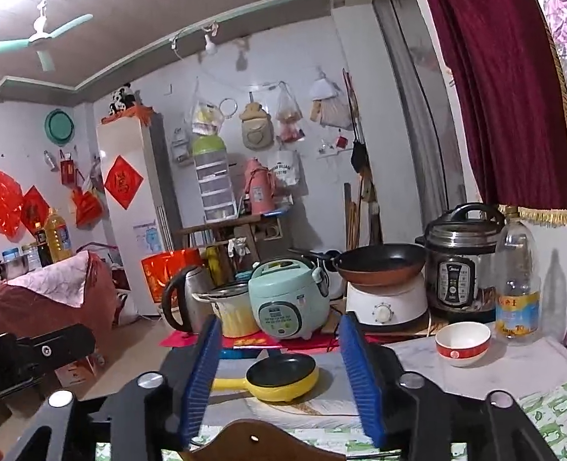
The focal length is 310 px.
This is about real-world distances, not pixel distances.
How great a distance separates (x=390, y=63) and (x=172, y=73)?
1837mm

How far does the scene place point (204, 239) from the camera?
2304 millimetres

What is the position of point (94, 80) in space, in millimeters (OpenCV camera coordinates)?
(-1681, -1363, 2167)

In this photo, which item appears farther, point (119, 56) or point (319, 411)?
point (119, 56)

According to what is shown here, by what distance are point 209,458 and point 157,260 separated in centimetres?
191.0

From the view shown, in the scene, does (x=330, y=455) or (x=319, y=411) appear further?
(x=319, y=411)

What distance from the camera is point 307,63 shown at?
2.175 meters

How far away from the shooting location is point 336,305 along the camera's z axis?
938mm

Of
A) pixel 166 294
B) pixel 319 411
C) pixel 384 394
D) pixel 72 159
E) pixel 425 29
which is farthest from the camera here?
pixel 72 159

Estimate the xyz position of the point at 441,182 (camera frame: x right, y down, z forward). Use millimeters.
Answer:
(1145, -354, 2029)

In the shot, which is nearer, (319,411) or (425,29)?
(319,411)

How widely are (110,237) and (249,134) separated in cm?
167.5

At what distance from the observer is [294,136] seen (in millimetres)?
2307

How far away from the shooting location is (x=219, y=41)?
7.345 ft

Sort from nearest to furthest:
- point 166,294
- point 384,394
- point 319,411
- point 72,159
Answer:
point 384,394
point 319,411
point 166,294
point 72,159

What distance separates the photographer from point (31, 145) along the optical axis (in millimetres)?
2025

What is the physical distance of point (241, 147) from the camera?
7.777ft

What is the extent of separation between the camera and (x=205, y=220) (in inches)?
86.39

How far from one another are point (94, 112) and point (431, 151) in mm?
3137

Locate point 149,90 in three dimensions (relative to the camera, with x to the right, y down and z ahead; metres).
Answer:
(-1.225, -1.295, 2.466)

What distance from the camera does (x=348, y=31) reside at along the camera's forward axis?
1895 mm

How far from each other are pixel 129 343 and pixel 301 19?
9.413 ft

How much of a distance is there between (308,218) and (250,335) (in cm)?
158.1
